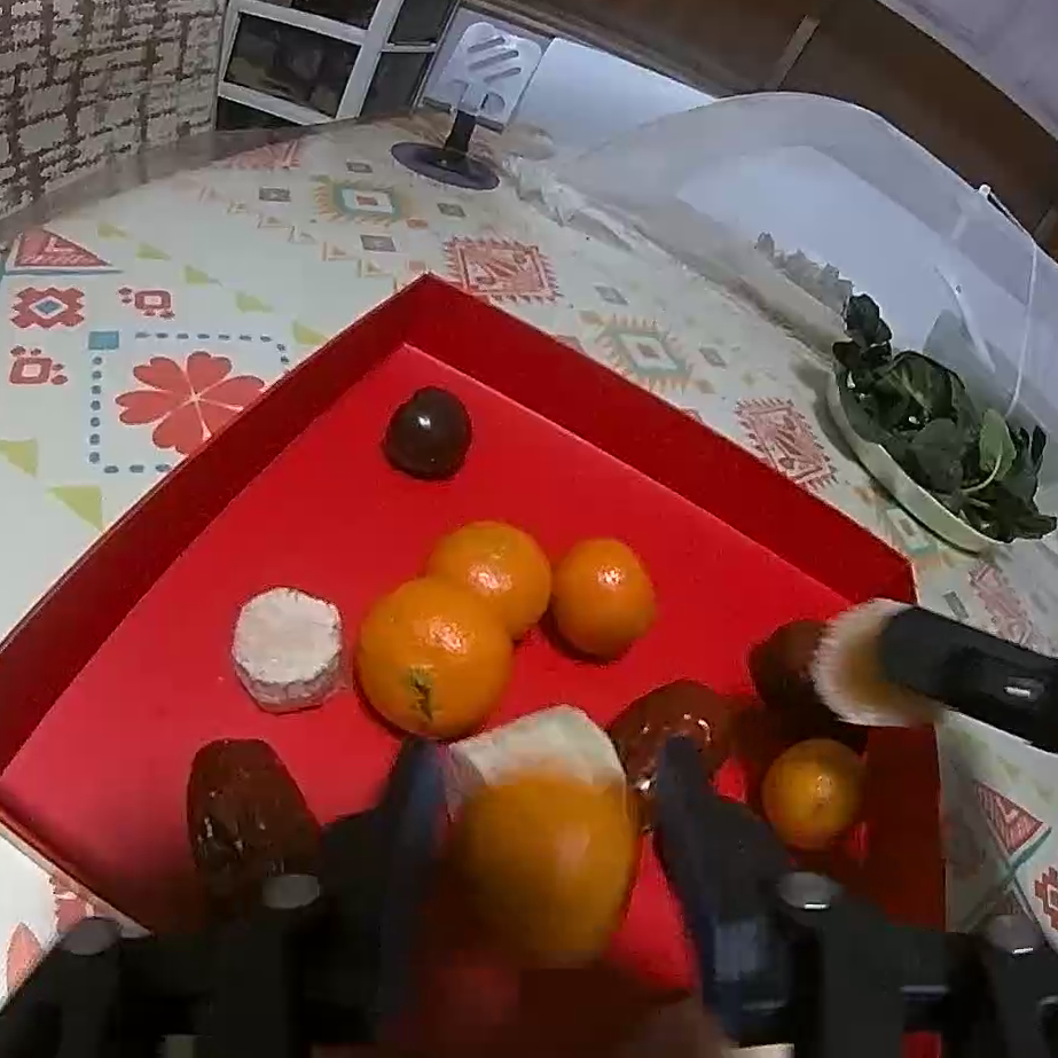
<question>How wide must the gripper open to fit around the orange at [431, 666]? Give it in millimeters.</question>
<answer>35 mm</answer>
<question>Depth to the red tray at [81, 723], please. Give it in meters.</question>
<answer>0.13 m</answer>
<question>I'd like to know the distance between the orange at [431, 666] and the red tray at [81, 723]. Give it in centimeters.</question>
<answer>8 cm</answer>
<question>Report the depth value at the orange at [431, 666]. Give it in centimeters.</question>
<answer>15 cm</answer>
